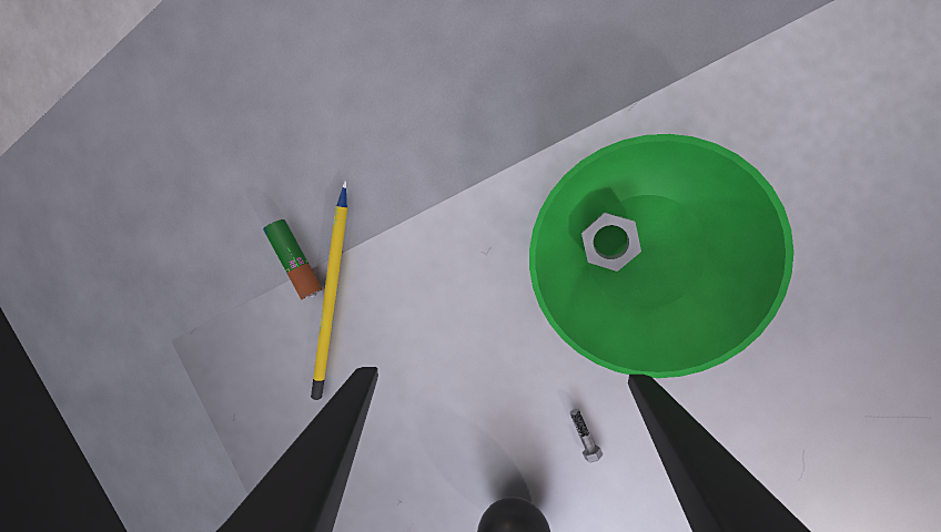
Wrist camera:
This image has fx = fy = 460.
The lateral offset of the battery at (292,258) from the gripper fingertips is 0.120 m left.
Relative to the fingertips, the closer of the bolt at (585,437) and the pen at (330,295) is the bolt.
The lateral move that lines the hand up with the bowl at (684,263) is 0.098 m right.
For the fingertips to be even with the bowl at (684,263), the arm must advance 0.105 m.
The axial distance from the jaws to the nut at (613,259) is 0.099 m.
Reaching the spot at pixel (112,170) means the fingers travel 0.263 m left, 0.021 m up and 0.208 m forward.
